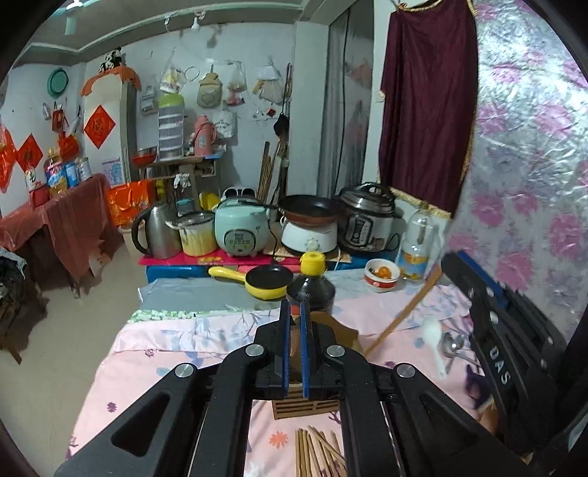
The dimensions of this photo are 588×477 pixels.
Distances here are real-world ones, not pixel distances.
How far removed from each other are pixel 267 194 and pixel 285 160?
0.395 meters

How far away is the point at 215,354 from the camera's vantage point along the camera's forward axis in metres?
0.436

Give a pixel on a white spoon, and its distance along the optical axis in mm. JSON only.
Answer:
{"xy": [433, 338], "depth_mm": 463}

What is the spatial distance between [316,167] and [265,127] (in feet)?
2.138

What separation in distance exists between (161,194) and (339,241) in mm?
1654

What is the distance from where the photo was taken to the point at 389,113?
81.5 cm

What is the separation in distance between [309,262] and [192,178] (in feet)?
5.735

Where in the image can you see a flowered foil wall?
(532, 184)

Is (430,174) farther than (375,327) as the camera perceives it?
Yes

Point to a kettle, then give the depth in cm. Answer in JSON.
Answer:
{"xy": [154, 231], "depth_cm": 77.6}

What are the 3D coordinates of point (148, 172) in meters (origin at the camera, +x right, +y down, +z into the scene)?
(-1.415, -0.743, 1.752)

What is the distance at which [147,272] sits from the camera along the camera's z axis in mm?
787

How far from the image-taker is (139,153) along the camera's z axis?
1413 mm

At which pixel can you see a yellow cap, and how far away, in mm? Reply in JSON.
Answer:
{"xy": [313, 264], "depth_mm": 311}

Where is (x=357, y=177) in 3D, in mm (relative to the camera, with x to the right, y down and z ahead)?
(639, -751, 2205)

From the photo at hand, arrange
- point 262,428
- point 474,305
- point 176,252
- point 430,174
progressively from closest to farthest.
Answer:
point 474,305
point 262,428
point 430,174
point 176,252

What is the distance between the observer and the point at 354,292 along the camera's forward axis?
0.690 m

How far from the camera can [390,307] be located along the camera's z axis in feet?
1.938

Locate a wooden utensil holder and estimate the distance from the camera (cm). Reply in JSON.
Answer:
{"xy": [305, 407], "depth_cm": 30.6}

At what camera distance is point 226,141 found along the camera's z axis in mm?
1933

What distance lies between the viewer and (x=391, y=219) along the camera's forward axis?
86.4 cm

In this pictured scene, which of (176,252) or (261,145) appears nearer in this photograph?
(176,252)

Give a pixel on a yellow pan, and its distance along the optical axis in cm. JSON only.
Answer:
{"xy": [266, 280], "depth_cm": 67.3}
